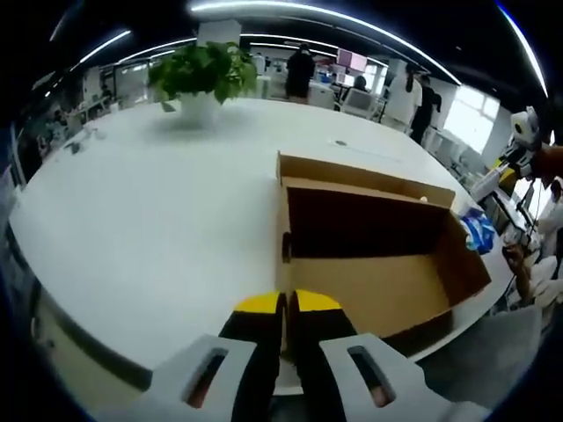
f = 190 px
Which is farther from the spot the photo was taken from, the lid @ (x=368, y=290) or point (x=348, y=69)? point (x=348, y=69)
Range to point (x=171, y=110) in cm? 50.4
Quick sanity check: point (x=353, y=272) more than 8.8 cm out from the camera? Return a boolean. True
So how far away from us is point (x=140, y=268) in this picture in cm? 17.6
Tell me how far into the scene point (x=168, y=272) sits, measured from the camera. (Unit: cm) 18.5
